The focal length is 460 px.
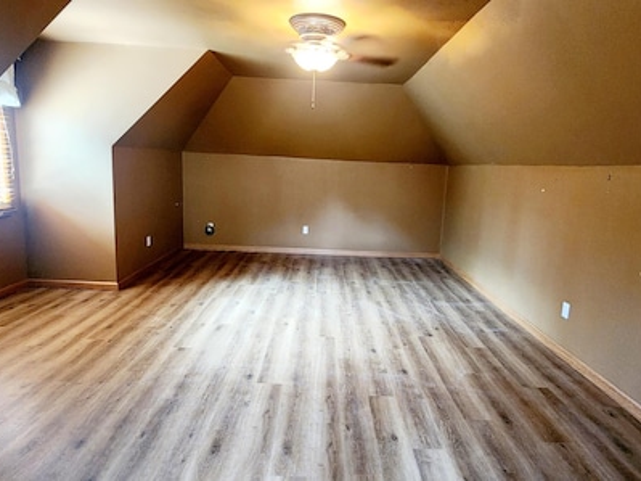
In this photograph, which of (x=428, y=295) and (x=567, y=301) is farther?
(x=428, y=295)

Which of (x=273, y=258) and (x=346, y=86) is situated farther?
(x=273, y=258)

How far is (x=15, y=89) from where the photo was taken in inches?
151

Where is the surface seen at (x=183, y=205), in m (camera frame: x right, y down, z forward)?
(-1.89, -0.49, 6.41)

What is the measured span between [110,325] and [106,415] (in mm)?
1355

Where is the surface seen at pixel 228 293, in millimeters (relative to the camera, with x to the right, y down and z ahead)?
(-877, 511, 4432)

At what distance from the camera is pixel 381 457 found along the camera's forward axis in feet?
6.55

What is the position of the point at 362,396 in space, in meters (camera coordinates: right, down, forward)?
(0.24, 0.86, 2.52)

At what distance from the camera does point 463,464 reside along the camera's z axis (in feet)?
6.42

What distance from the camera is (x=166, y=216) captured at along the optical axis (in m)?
5.77

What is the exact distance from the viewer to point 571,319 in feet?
10.00

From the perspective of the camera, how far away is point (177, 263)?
18.6 ft

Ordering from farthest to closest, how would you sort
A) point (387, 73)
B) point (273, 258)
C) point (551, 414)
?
1. point (273, 258)
2. point (387, 73)
3. point (551, 414)

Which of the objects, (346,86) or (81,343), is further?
(346,86)

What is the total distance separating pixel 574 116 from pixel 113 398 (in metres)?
3.01

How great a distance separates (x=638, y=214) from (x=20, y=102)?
4.66m

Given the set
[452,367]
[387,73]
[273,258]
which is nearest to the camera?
[452,367]

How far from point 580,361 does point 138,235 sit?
425 centimetres

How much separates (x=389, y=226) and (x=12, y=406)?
489cm

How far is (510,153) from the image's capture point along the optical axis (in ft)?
12.8

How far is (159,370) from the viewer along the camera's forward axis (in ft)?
9.09

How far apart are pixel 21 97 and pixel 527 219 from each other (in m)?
4.41

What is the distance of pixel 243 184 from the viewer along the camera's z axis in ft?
20.9
